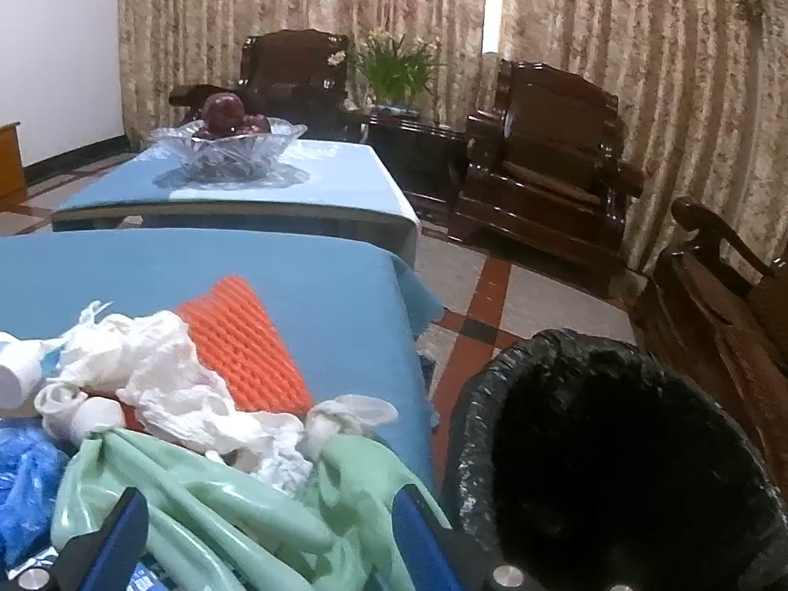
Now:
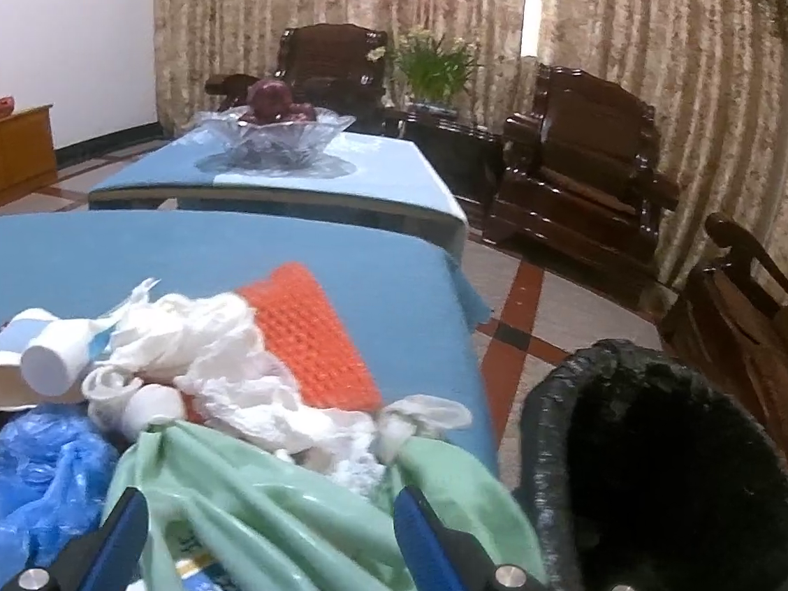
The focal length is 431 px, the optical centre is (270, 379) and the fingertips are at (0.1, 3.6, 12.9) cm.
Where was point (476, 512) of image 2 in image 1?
[386, 502]
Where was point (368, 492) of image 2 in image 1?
[296, 487]
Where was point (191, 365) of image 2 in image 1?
[129, 378]
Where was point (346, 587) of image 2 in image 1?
[260, 574]
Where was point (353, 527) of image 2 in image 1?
[273, 519]
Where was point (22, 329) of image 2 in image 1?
out of view
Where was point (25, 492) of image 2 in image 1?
out of view
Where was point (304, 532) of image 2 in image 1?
[221, 524]
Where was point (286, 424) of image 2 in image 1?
[215, 428]
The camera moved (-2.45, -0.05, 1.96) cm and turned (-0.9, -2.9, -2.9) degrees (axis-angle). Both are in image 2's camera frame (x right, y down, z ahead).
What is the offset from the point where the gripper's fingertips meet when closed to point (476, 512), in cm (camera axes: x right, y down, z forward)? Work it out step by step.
In image 1: (386, 502)
Lens distortion: too large to triangulate
Depth by eye ≈ 14.9 cm
Right of the camera ≈ 8.0 cm
Down from the camera ≈ 5.2 cm
Offset = (right, down, depth) − fingertips = (8.0, 5.2, 14.9) − (0.1, 3.6, 12.9) = (7.9, 1.6, 2.0) cm
Between the fingers? no
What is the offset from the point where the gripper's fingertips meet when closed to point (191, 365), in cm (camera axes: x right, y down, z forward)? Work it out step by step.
In image 1: (129, 378)
Lens distortion: too large to triangulate
Depth by eye ≈ 20.1 cm
Right of the camera = (x − centre x) × depth / focal length = (191 − 270) × 20.1 / 431 = -3.7 cm
Down from the camera = (y − centre y) × depth / focal length = (365 − 379) × 20.1 / 431 = -0.7 cm
Offset = (right, down, depth) − fingertips = (-3.7, -0.7, 20.1) − (0.1, 3.6, 12.9) = (-3.8, -4.3, 7.2) cm
Between the fingers? no
